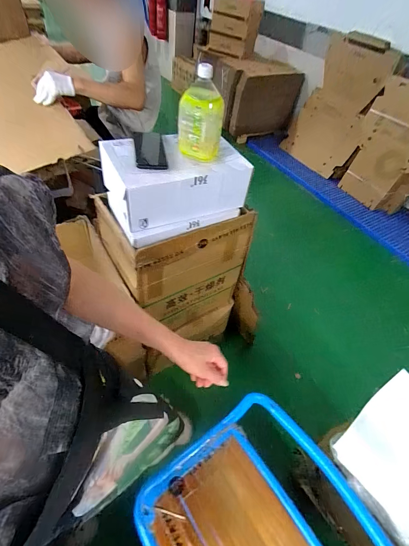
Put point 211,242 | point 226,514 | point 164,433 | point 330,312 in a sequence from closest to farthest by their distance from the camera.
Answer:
1. point 226,514
2. point 164,433
3. point 211,242
4. point 330,312

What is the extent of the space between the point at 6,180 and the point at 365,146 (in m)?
2.499

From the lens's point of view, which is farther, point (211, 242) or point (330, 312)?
point (330, 312)

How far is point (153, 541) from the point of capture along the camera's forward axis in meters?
0.506

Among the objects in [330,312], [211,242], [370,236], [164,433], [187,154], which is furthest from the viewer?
[370,236]

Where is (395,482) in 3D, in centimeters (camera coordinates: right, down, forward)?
(50.6, 55.5, 73.0)

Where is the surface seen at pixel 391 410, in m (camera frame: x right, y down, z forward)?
(0.520, 0.381, 0.765)

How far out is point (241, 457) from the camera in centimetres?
59.1

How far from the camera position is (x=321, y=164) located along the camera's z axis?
250.1 centimetres

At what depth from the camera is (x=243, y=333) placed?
1326mm

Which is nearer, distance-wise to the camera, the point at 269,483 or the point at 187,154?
the point at 269,483

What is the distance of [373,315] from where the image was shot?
1.749 metres

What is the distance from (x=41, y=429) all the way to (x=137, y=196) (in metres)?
0.509

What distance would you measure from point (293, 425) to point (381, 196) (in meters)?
2.142

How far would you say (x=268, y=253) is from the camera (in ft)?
7.191

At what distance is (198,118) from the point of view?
0.625 m

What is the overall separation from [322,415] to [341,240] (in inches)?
50.46

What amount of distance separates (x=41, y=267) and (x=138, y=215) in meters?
0.455

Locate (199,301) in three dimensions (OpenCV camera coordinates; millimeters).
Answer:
(-19, 107, 1014)

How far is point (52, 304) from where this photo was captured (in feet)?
0.733

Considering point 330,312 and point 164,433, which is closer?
point 164,433

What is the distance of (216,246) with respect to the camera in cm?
82.6

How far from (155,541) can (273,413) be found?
1.036ft
